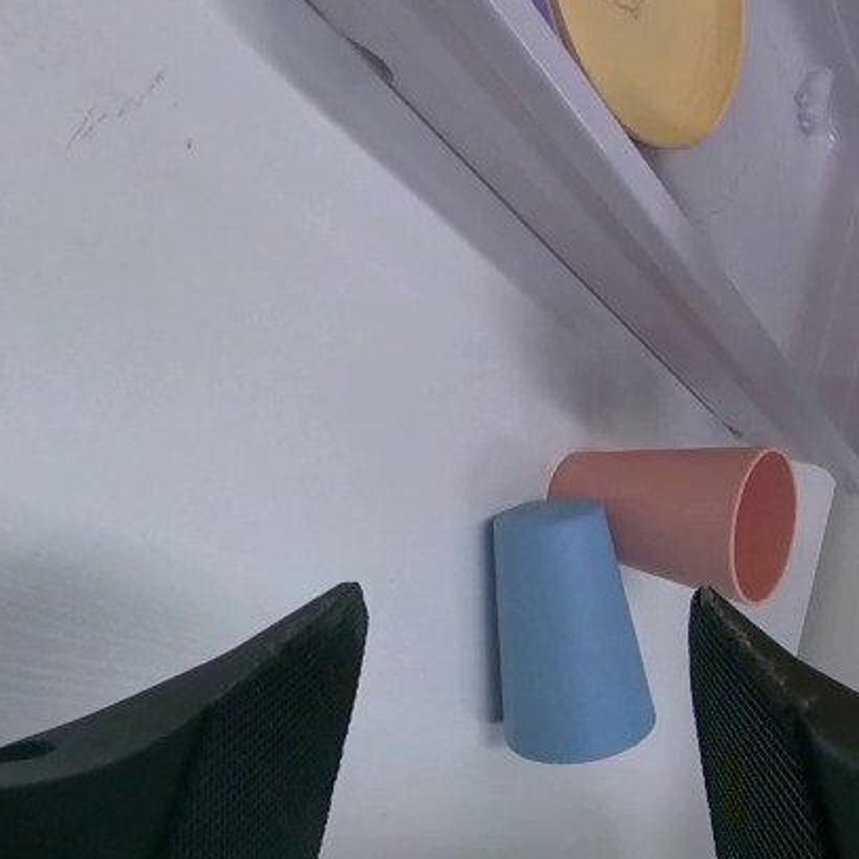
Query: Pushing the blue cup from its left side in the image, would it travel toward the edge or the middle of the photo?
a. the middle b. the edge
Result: b
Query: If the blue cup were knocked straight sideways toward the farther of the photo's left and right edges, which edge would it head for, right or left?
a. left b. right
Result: a
